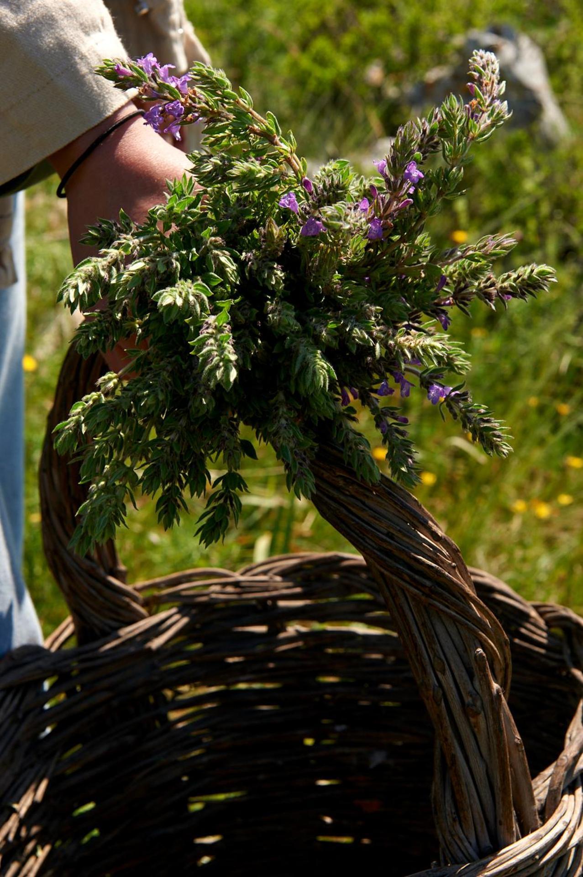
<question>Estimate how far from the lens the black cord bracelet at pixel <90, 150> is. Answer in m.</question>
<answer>It's about 0.769 m away.</answer>
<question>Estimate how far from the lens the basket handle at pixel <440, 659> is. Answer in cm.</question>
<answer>About 74.6 cm.</answer>
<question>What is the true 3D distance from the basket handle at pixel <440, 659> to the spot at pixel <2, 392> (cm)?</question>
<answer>Roughly 43.7 cm in a straight line.</answer>
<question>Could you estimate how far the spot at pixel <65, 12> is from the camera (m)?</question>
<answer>Estimated at 0.754 m.</answer>
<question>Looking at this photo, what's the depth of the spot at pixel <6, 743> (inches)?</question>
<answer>It's 35.1 in away.</answer>
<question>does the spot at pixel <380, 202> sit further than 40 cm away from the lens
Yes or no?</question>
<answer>Yes.</answer>
